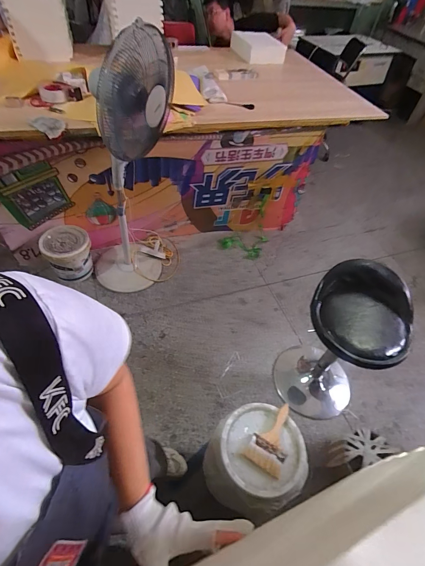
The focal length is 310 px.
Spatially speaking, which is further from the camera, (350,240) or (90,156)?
(350,240)

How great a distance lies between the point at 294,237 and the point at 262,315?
72.8cm

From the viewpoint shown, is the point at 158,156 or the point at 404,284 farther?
the point at 158,156

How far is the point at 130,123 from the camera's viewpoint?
1.128 metres

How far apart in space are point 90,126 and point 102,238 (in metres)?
0.699

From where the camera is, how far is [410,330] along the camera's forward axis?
1.068m

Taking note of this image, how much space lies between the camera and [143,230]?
73.28 inches

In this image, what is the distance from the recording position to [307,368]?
1.509 m

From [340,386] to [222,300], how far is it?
0.765 metres

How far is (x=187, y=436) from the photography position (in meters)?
1.310

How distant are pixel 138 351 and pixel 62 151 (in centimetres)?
98.7

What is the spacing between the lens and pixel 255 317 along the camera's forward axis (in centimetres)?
172.2

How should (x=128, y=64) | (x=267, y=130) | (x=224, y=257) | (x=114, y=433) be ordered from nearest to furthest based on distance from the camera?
(x=114, y=433) → (x=128, y=64) → (x=267, y=130) → (x=224, y=257)

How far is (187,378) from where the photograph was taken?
1.470 m

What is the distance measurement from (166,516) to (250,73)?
7.268 ft

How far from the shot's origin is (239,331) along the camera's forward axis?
166.7cm

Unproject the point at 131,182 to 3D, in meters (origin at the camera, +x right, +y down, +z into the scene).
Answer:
(-0.416, -0.517, 1.579)

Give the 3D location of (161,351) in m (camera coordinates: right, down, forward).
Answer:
(-0.258, 0.346, 1.548)

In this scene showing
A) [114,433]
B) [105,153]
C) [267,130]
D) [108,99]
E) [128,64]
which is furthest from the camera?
[267,130]

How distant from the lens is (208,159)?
5.316 ft

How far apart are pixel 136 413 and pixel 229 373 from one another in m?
1.086

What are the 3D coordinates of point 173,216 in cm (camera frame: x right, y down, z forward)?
(-23.9, -41.2, 189.2)
